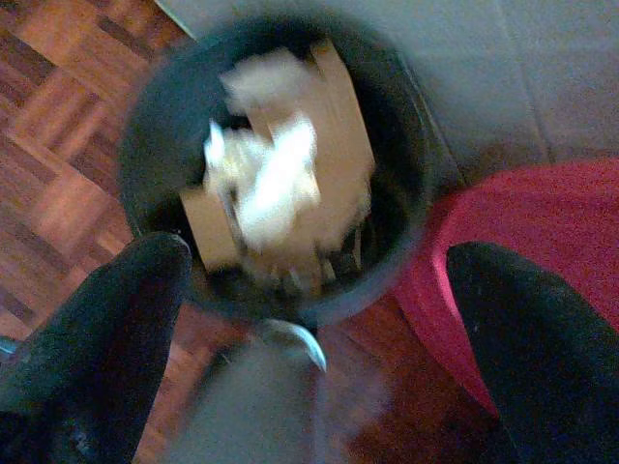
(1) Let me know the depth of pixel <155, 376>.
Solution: roughly 3 inches
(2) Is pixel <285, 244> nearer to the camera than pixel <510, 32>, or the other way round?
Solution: pixel <510, 32>
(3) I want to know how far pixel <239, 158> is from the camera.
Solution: roughly 19 inches
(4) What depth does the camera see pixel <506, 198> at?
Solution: roughly 13 inches
